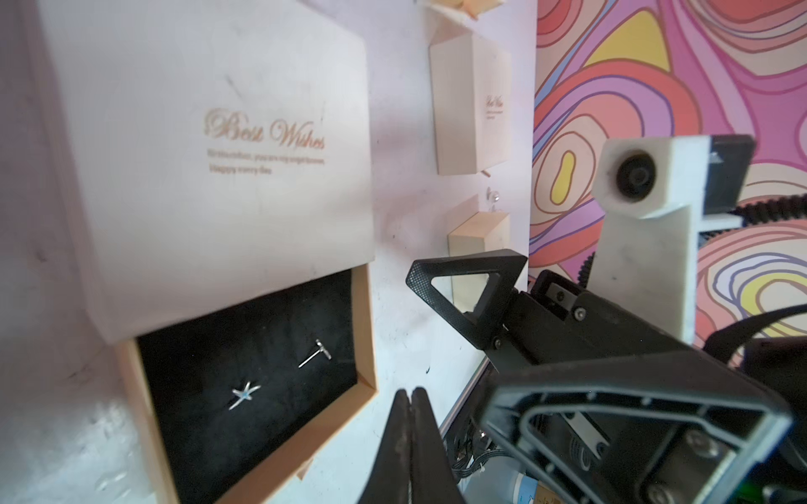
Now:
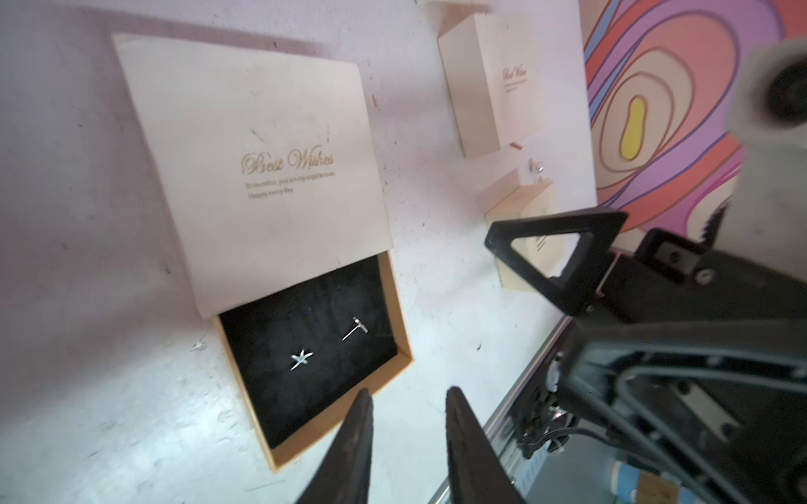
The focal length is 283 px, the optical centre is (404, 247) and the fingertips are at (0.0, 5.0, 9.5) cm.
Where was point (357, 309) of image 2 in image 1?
[321, 329]
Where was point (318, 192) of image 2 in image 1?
[302, 181]
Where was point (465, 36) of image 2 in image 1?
[460, 53]
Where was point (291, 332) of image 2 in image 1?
[235, 358]
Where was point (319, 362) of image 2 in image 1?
[267, 397]
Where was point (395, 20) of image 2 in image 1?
[395, 14]
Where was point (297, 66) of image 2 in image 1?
[300, 17]
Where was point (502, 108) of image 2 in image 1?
[482, 134]
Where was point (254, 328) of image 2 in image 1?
[185, 354]
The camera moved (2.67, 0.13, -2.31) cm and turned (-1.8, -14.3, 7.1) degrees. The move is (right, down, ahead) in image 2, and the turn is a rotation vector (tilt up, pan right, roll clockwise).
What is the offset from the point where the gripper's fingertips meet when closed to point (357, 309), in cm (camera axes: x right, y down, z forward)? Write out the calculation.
Match in image 1: (321, 329)
Lens distortion: small
Without the rotation = (321, 329) rotated by (1.8, 14.3, -7.1) degrees = (404, 322)
Parallax in x = 404 - 357 = 47 px
Pixels from centre = 404 - 404 = 0 px
Depth = (focal length * move right - pixels from centre * move ahead) / parallax = (283 * 2.67 - 0 * (-2.31)) / 47 = (755.61 - 0) / 47 = 755.61 / 47 = 16.1 cm
Right of the camera ~ -2.7 cm
Down from the camera ~ 3.3 cm
From the fingertips = (right, down, depth) - fingertips = (-2.7, 3.3, 16.1) - (0.0, 5.0, 9.5) = (-2.7, -1.7, 6.6) cm
Between the fingers? no
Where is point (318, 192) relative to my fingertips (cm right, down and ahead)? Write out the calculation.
Match in image 1: (302, 181)
Lens distortion: small
Without the rotation = (302, 181) rotated by (1.8, 14.3, -7.1) degrees = (369, 184)
Parallax in x = 369 - 318 = 51 px
Pixels from centre = 369 - 404 = -35 px
Depth = (focal length * move right - pixels from centre * move ahead) / parallax = (283 * 2.67 - (-35) * (-2.31)) / 51 = (755.61 - 80.85) / 51 = 674.76 / 51 = 13.2 cm
Right of the camera ~ -4.0 cm
Down from the camera ~ -2.4 cm
From the fingertips = (right, down, depth) - fingertips = (-4.0, -2.4, 13.2) - (0.0, 5.0, 9.5) = (-4.0, -7.4, 3.7) cm
Between the fingers? no
